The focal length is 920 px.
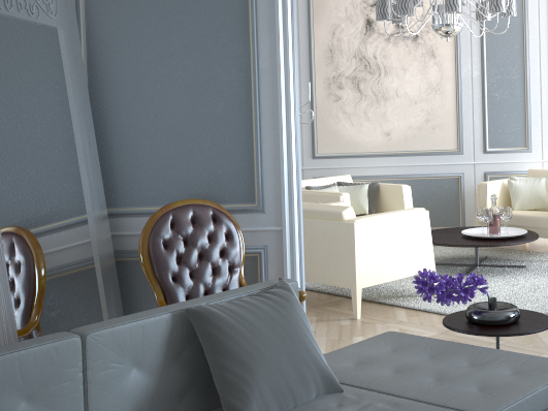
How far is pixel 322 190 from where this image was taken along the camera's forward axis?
7.09 m

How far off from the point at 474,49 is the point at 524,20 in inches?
19.6

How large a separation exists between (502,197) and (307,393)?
4859 millimetres

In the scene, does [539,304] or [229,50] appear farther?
[539,304]

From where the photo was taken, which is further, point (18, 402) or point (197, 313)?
point (197, 313)

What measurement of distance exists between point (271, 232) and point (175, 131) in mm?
636

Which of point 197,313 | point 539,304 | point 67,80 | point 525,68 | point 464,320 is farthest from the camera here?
point 525,68

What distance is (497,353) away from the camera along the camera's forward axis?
10.2 feet

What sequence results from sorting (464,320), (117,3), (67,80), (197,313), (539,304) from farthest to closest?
(539,304)
(117,3)
(67,80)
(464,320)
(197,313)

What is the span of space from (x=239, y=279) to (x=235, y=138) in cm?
63

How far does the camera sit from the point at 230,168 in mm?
4215

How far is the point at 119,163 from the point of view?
4254 mm

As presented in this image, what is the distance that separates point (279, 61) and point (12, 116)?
1.33m

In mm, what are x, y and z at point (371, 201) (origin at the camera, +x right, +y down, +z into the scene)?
(770, -28, 7248)

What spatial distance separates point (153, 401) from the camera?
8.44 feet

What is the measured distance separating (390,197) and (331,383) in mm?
4565

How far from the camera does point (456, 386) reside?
110 inches

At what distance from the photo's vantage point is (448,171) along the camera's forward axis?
7748 mm

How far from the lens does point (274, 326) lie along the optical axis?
8.78 ft

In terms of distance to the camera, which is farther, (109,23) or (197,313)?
(109,23)

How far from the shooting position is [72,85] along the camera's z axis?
3933 mm

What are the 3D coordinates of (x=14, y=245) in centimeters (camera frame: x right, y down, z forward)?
(-84, 12, 312)

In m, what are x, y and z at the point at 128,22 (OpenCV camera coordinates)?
(-0.66, -0.83, 4.18)
